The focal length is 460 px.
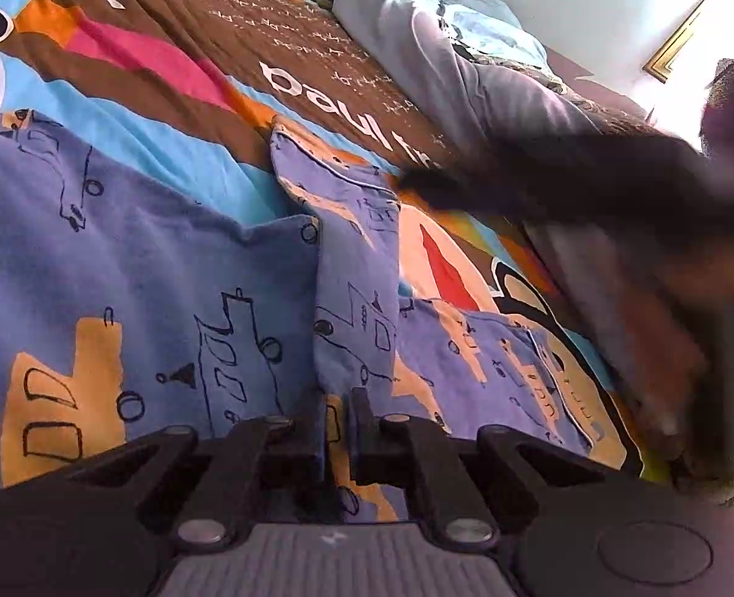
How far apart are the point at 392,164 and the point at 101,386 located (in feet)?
1.334

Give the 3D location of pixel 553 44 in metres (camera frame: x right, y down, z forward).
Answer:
(0.709, -0.932, 1.409)

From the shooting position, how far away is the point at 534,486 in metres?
0.072

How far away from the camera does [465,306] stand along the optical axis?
0.347 metres

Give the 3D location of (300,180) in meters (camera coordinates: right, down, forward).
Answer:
(-0.042, -0.075, 0.281)

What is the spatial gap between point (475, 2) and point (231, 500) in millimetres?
1774

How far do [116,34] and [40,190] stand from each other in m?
0.245

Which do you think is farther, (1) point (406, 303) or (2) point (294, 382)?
(1) point (406, 303)

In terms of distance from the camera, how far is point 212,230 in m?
0.187

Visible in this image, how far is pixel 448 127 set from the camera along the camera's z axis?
739 mm

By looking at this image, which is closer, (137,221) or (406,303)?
(137,221)

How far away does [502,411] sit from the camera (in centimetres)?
26.8

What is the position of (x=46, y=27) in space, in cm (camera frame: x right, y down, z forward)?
(-22.3, -19.2, 22.1)

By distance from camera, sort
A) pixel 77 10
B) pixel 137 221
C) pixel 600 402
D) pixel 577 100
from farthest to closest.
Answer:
pixel 577 100 → pixel 600 402 → pixel 77 10 → pixel 137 221

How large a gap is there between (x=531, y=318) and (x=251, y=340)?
345mm

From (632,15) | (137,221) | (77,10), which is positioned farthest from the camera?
(632,15)

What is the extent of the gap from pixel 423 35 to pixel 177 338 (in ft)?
2.967

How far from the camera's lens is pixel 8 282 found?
0.103m

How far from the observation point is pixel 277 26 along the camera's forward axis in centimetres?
61.4

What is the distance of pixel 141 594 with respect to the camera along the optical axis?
43mm

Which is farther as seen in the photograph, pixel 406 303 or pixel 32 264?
pixel 406 303

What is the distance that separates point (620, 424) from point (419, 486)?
0.451 metres

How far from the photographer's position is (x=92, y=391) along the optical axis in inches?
4.29
